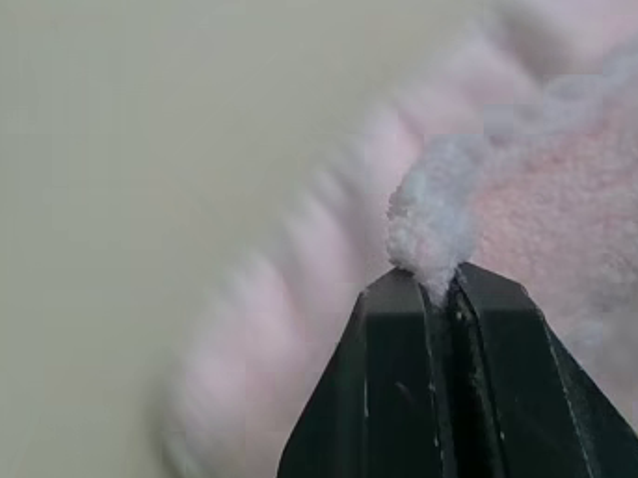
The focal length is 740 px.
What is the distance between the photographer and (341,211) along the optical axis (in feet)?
0.738

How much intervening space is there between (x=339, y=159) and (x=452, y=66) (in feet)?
0.214

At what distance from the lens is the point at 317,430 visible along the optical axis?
0.224ft

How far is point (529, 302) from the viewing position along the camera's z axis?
7.9 centimetres

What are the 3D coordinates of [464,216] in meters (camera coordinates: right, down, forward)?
(0.021, -0.003, 0.108)

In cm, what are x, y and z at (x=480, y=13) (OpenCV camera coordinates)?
(6.8, -9.4, 30.2)

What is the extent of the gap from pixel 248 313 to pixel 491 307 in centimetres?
13.8

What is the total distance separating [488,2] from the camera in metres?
0.307

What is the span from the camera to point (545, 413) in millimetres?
65

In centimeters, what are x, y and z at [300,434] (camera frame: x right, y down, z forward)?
(-0.2, 1.8, 6.9)

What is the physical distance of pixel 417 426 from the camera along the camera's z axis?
6.5 centimetres

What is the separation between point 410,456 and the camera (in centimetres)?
6.2

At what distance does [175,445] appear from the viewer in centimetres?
18.9

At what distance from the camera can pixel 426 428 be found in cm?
6.4
